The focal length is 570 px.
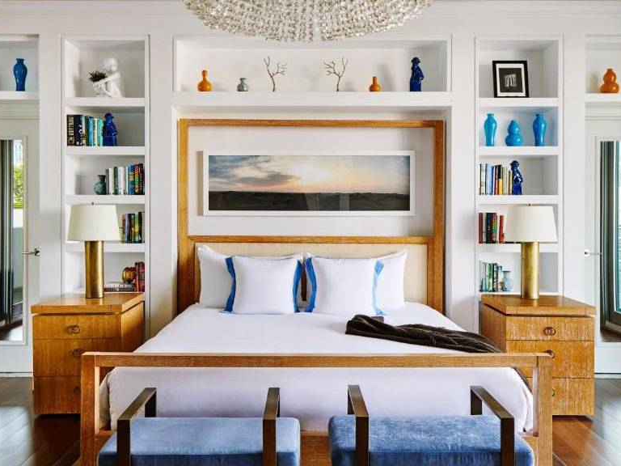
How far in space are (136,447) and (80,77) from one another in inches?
123

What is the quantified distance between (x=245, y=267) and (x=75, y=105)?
5.33 ft

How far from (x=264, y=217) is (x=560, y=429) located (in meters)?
2.37

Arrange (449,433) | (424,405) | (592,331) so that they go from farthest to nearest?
(592,331) → (424,405) → (449,433)

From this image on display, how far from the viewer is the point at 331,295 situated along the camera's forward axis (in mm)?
3683

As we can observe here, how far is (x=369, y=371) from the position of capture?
2498mm

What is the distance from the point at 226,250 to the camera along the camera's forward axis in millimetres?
4148

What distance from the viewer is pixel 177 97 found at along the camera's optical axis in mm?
3916

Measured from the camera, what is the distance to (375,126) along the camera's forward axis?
13.7ft

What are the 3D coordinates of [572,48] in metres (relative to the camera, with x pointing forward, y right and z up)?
(3.93, 1.80, 1.26)

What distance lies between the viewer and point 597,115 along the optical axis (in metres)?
4.23

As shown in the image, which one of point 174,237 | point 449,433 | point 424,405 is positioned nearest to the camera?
point 449,433

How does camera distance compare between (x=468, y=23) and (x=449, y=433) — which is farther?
(x=468, y=23)

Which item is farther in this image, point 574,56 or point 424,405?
point 574,56

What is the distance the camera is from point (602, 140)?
14.0 feet

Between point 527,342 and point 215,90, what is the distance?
8.96 feet

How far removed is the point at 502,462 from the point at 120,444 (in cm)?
130

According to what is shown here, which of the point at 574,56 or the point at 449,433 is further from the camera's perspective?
the point at 574,56

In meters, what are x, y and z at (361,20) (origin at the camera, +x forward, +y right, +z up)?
(2.28, 0.20, 0.85)

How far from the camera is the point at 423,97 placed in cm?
393

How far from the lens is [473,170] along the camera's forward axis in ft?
13.0

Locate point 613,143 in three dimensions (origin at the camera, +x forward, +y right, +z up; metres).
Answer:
(4.29, 2.27, 0.67)

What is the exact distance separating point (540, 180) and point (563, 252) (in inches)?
23.9
